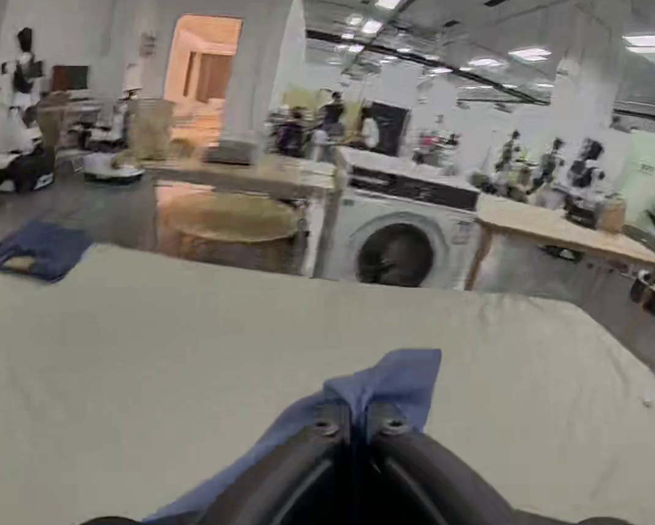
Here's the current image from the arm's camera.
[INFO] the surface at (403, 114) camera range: 699.7 cm
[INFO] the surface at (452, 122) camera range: 701.8 cm
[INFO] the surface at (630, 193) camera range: 364.6 cm
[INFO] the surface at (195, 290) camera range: 80.6 cm
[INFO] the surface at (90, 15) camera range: 362.4 cm
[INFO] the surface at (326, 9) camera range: 659.6 cm
